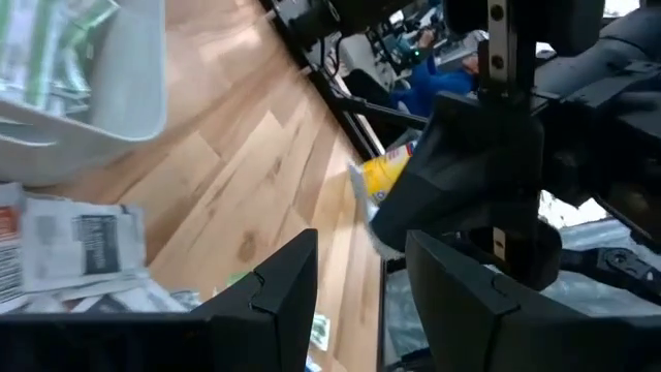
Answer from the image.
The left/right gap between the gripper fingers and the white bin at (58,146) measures 13.5 centimetres left.
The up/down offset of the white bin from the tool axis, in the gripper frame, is 2.2 centimetres up.
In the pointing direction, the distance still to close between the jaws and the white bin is 5.1 centimetres.
